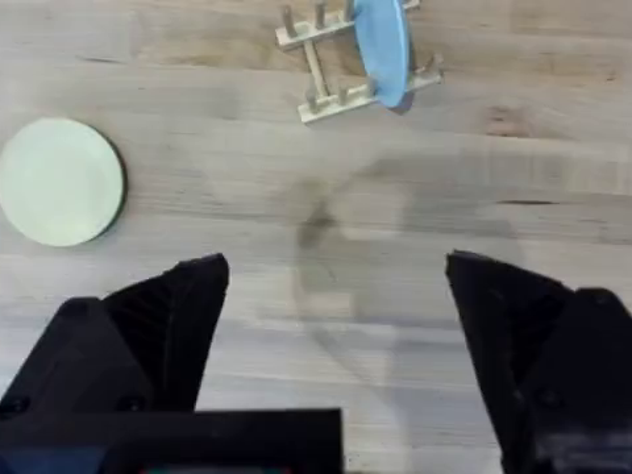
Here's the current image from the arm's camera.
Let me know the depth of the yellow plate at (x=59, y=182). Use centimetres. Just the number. 44.8
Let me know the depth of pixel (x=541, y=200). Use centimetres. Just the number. 42.9
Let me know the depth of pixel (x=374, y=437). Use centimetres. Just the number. 45.3
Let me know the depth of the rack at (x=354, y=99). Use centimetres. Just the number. 41.5
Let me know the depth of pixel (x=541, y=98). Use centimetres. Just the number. 42.2
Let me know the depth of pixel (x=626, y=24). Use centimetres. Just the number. 41.4
